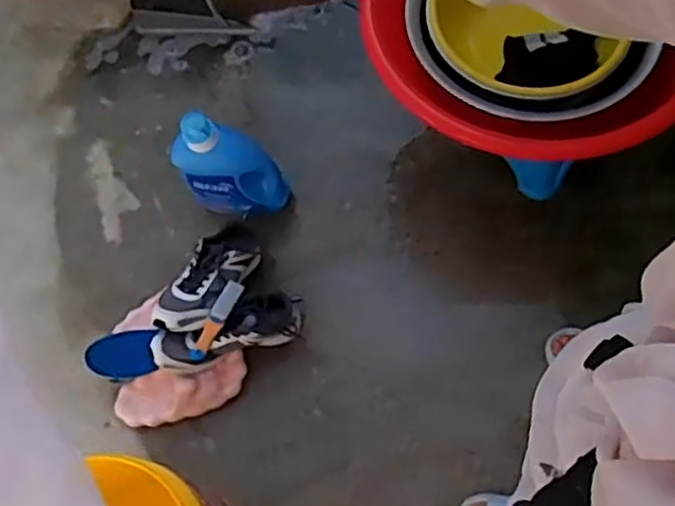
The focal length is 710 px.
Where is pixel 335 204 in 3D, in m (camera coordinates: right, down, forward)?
(-0.004, -0.108, 1.580)

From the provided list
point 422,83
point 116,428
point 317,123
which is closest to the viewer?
point 422,83

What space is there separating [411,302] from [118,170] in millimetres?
738

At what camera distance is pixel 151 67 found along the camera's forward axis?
1789mm

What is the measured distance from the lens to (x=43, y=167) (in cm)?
171.3

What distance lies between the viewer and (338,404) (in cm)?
142.3

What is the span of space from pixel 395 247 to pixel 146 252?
53.2cm

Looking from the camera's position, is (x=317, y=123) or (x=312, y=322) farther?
(x=317, y=123)

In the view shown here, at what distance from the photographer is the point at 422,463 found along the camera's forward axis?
1.370 metres

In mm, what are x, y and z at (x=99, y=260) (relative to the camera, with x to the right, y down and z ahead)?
(-498, 13, 1588)

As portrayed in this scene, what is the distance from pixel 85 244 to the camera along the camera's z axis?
5.290 ft

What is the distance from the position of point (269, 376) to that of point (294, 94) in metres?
0.777

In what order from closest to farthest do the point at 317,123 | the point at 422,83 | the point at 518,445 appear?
the point at 422,83
the point at 518,445
the point at 317,123

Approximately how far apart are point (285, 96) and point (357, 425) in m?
0.889

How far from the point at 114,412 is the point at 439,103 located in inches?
34.02

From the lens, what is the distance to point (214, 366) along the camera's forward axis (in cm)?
142.2

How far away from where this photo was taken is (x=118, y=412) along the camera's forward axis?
1.451m

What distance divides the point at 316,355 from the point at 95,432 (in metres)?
0.440

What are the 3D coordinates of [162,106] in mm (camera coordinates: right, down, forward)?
(-413, -351, 1743)

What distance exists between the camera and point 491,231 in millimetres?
1521

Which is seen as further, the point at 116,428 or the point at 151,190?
the point at 151,190

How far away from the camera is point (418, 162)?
5.171 feet

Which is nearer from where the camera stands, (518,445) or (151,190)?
(518,445)
